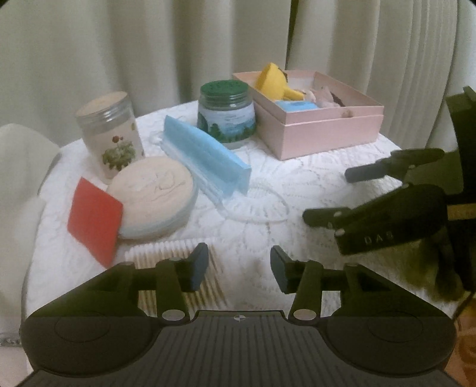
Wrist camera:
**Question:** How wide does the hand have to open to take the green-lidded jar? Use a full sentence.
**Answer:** The estimated width of the green-lidded jar is 7.5 cm.

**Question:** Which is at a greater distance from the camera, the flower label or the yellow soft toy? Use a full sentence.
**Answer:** Comparing the yellow soft toy and the flower label, the more distant object is the yellow soft toy.

